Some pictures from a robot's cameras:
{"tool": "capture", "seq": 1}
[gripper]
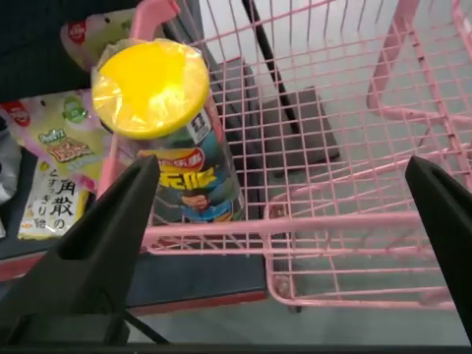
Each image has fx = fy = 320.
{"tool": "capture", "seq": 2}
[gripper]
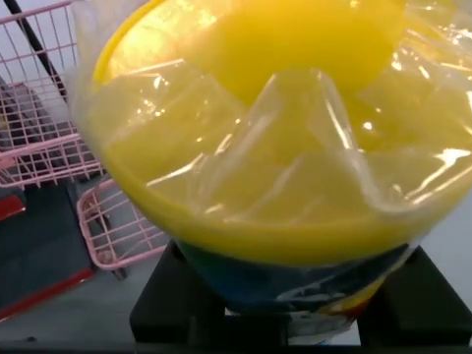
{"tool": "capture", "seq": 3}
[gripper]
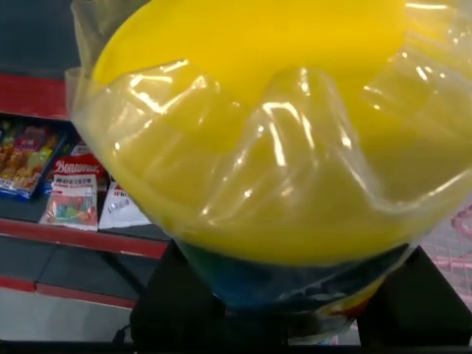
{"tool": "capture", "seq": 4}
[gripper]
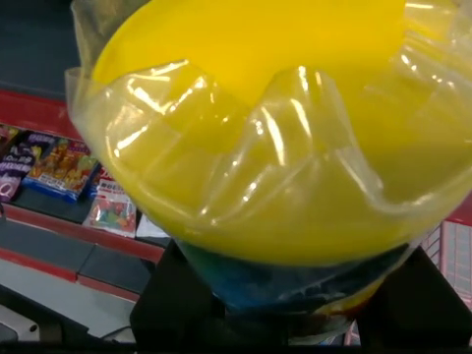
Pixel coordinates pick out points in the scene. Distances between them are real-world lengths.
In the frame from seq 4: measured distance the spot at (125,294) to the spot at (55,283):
26.1 centimetres
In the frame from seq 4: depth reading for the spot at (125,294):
108.4 centimetres
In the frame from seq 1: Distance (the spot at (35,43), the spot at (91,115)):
26.1 centimetres
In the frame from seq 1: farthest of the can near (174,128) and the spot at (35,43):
the spot at (35,43)
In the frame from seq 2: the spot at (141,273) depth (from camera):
111.3 centimetres
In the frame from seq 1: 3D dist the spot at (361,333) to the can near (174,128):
84.2 centimetres
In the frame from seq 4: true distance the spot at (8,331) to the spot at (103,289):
77.6 centimetres
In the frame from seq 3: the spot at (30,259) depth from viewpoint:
110.5 centimetres
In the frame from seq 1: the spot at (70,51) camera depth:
52.4 centimetres
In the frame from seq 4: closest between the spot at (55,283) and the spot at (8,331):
the spot at (8,331)
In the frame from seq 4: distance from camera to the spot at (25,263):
118.2 centimetres
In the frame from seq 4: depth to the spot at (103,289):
111.0 centimetres
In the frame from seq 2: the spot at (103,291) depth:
108.1 centimetres
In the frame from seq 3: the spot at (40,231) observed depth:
72.7 centimetres
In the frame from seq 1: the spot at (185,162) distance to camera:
23.0 centimetres
